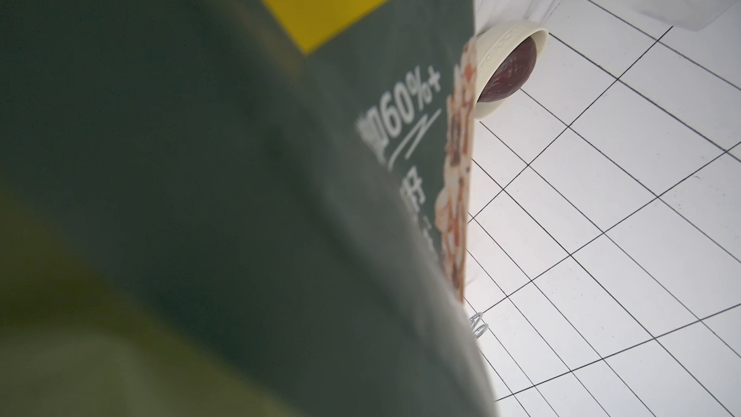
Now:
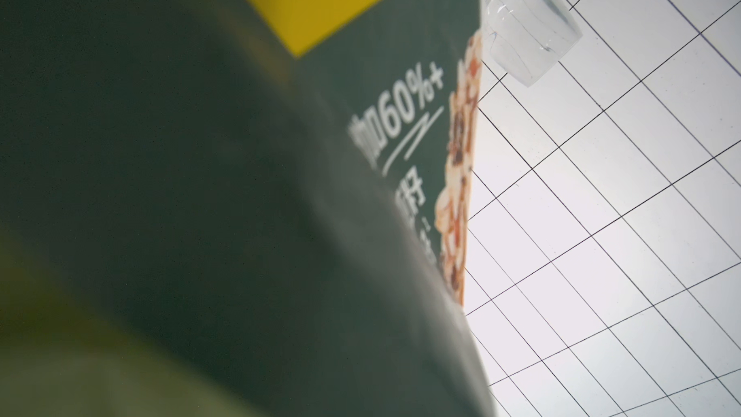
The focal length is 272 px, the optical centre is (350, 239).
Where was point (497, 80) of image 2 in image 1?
[653, 41]
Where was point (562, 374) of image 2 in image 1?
out of view
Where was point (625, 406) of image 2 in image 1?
out of view
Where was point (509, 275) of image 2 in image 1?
[687, 305]
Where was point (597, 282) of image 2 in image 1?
out of view
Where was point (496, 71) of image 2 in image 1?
[650, 30]
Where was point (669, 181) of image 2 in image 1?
out of view
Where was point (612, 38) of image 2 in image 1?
out of view
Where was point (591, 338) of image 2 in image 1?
out of view
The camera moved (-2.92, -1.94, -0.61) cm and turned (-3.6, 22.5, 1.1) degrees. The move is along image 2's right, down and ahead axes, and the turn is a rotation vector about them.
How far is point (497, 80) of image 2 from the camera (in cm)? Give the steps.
In image 1: (653, 41)
Lens distortion: small, but non-square pixels can throw off triangulation
Depth: about 53.9 cm
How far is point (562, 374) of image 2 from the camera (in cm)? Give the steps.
In image 1: out of view, so can't triangulate
Depth: about 63.0 cm
